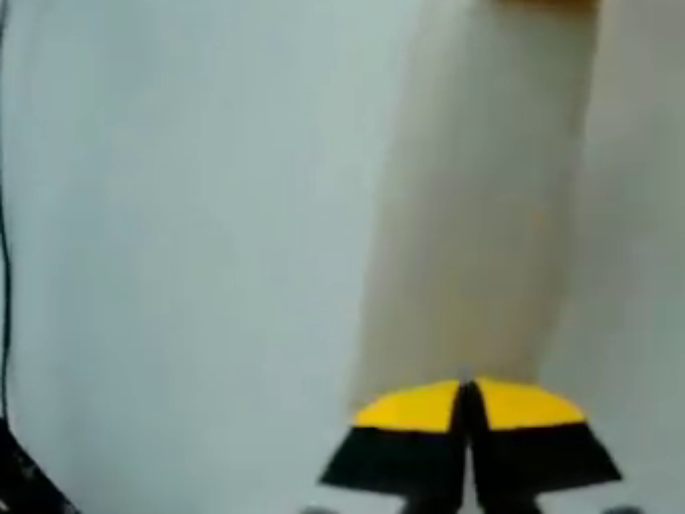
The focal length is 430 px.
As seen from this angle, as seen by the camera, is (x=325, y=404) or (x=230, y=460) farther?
(x=230, y=460)

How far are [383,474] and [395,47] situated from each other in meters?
0.142

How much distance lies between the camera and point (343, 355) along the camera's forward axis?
0.169 m

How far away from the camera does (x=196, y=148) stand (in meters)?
0.182

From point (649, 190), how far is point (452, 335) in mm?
90

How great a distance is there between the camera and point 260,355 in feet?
0.598

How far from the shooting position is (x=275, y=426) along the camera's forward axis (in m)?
0.186

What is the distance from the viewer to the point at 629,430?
0.439ft

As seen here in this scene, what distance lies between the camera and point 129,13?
0.196 meters

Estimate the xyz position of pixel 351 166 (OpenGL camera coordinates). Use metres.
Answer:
(0.003, 0.034, -0.158)

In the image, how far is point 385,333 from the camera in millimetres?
129

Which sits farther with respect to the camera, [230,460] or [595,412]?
[230,460]

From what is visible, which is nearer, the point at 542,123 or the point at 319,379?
the point at 542,123

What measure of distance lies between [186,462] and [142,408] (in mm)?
39

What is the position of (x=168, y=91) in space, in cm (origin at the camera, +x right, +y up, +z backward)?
(-9.2, 7.5, -18.7)

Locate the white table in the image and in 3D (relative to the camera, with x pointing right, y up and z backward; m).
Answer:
[178,220], at (-0.079, 0.014, -0.190)

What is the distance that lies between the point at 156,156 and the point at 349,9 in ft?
0.377

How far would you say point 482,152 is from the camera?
116 mm
